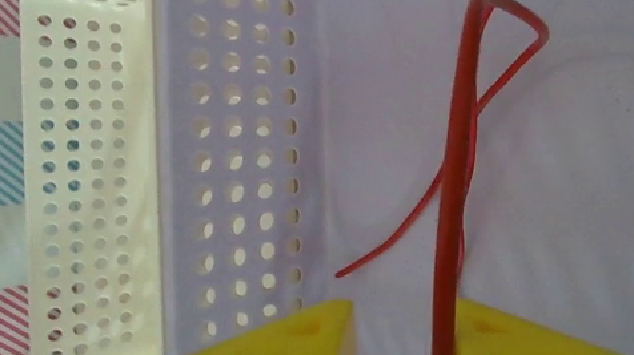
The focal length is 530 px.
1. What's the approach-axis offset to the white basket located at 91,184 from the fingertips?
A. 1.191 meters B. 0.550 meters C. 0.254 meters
C.
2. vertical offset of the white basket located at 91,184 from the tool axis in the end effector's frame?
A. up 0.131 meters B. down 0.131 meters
B.
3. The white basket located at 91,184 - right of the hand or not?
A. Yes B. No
B.
